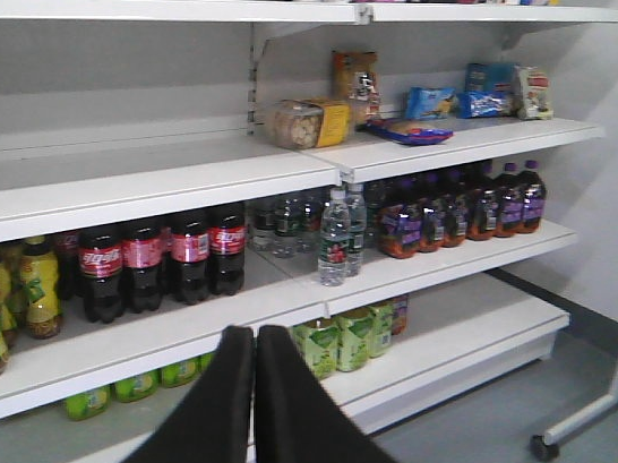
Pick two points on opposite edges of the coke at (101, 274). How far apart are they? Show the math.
Physical size: about 6.7 cm
Edges: (83, 276), (120, 272)
Apparent size = sqrt((120 - 83)^2 + (276 - 272)^2) = 37 px
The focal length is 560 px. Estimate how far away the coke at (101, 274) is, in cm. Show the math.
Distance = focal length * physical size / apparent size = 560 * 6.7 / 37 = 101.4 cm
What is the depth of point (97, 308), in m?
1.07
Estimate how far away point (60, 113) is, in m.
1.12
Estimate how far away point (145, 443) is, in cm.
7.4
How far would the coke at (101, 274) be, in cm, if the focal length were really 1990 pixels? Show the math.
Distance = focal length * physical size / apparent size = 1990 * 6.7 / 37 = 360.4 cm
